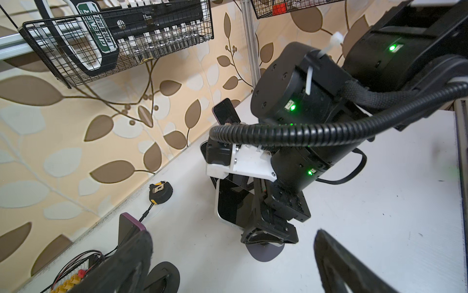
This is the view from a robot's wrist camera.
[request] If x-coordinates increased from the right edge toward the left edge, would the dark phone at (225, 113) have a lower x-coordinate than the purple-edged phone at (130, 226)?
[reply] yes
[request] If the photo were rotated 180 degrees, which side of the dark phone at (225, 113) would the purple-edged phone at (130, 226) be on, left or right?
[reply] right
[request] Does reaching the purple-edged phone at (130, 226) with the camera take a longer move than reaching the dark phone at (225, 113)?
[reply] no
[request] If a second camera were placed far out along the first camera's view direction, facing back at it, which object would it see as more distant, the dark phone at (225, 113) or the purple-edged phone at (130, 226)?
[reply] the purple-edged phone
